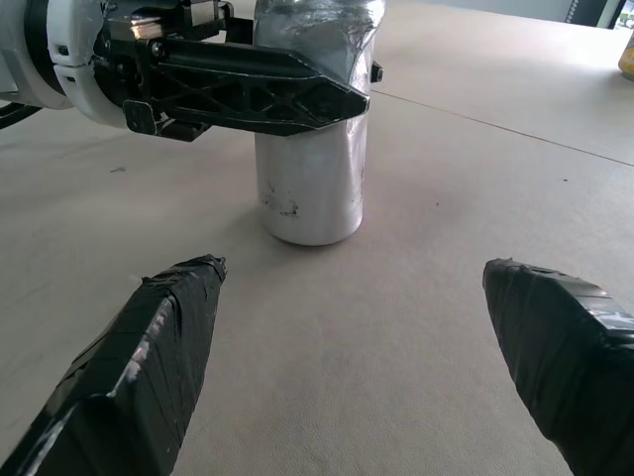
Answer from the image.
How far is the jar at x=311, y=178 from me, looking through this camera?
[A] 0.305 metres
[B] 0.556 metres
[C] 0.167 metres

C

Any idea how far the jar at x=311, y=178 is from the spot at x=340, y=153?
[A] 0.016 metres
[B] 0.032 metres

A

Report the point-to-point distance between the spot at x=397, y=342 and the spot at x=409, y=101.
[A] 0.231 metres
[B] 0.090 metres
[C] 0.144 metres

A

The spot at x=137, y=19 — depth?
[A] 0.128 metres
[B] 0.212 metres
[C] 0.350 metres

A

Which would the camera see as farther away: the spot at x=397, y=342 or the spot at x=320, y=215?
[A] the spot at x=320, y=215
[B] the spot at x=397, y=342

A

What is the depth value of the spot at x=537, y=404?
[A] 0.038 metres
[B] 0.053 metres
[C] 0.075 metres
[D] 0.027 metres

C

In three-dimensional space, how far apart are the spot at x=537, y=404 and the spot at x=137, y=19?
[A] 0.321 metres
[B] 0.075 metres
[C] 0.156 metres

C

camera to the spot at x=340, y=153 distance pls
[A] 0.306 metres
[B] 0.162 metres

B

